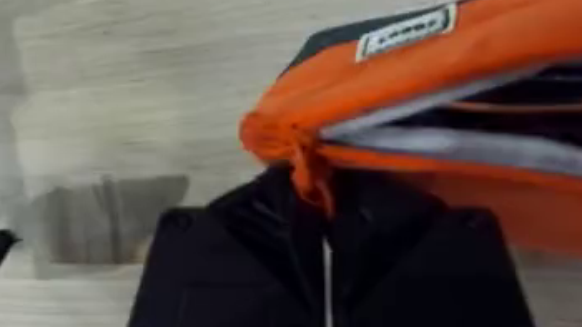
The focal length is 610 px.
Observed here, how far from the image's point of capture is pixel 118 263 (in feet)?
1.038

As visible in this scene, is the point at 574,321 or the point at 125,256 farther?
the point at 125,256

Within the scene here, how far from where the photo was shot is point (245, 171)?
0.943 feet

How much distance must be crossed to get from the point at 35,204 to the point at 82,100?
6.3 cm

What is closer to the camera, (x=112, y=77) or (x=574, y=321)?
(x=574, y=321)

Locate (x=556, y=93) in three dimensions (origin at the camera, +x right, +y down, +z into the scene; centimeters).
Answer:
(8.6, -2.3, 19.1)

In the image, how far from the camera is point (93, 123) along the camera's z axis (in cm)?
31.6

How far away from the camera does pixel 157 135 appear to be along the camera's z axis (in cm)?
30.3

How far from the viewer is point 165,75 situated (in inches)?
11.77

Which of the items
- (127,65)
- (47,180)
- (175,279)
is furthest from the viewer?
(47,180)

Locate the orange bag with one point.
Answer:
(566, 25)

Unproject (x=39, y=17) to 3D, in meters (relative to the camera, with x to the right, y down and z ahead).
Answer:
(-0.132, -0.077, 0.323)

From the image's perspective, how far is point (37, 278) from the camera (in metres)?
0.335

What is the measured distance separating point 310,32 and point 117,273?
0.514ft

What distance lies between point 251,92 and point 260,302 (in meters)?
0.160

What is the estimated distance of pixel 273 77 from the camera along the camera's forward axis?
278mm

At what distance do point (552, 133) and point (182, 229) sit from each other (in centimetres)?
12.5

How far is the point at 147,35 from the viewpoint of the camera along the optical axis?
0.988ft
